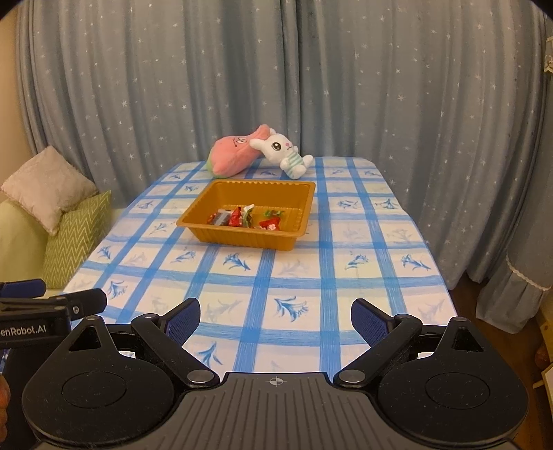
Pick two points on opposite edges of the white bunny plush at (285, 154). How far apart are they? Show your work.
True size ≈ 15.4 cm
Opposite edges: (266, 139), (306, 171)
Size in pixels = √((306 − 266)² + (171 − 139)²) = 51 px
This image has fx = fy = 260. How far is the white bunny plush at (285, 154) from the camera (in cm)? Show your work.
Distance from the camera = focal length × true size / size in pixels = 260 × 15.4 / 51 = 78.5 cm
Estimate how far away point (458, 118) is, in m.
0.828
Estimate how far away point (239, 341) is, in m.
0.359
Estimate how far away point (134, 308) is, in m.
0.409
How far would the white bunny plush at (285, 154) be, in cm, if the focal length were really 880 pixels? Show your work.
Distance from the camera = focal length × true size / size in pixels = 880 × 15.4 / 51 = 265.7 cm
